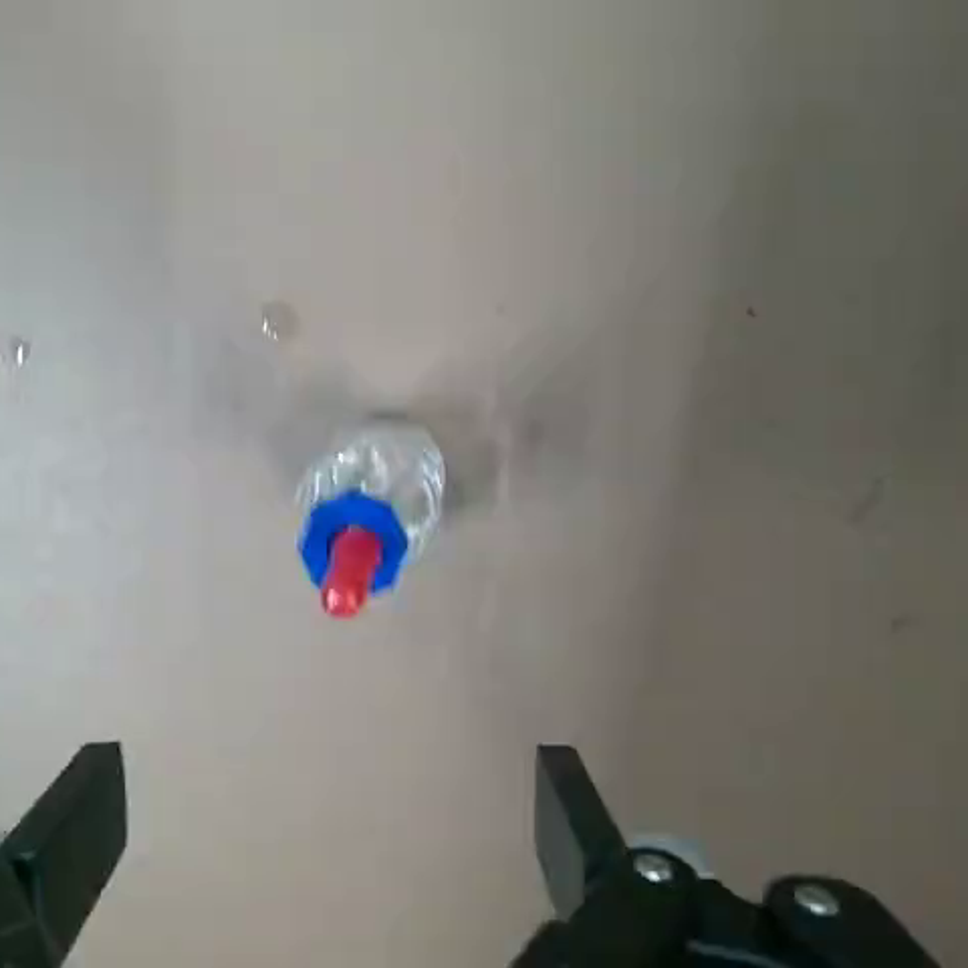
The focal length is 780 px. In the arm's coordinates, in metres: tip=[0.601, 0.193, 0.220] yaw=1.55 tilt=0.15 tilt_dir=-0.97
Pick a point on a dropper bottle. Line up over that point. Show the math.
Dropper bottle: pixel (366, 513)
Going straight down, the gripper lands at: (390, 588)
Error right in the image: about -0.008 m
Error up in the image: about 0.025 m
Image right, in the arm's axes = (cos(yaw), sin(yaw)) = (cos(1.55), sin(1.55)) = (0.021, 1.000)
Image up, in the arm's axes = (-sin(yaw), cos(yaw)) = (-1.000, 0.021)
Move = error right * image right + error up * image up = -0.008 * (0.021, 1.000) + 0.025 * (-1.000, 0.021) = (-0.025, -0.007) m
New position = tip + move = (0.601, 0.193) + (-0.025, -0.007) = (0.576, 0.186) m
Distance to move = sqrt((-0.025)^2 + (-0.007)^2) = 0.026 m
Already lined up (within 0.02 m)? 0.026 >= 0.02, so no
